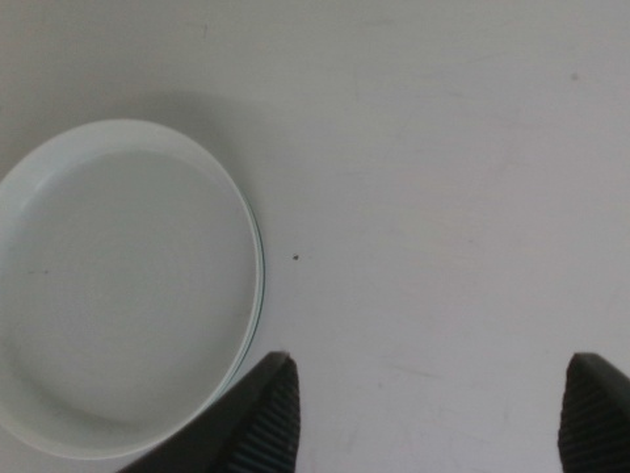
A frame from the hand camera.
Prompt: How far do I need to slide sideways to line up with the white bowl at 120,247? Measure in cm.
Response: It comes to 18.3 centimeters to the left.

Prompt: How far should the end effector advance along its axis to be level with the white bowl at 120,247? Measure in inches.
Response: About 9.7 inches, forward only.

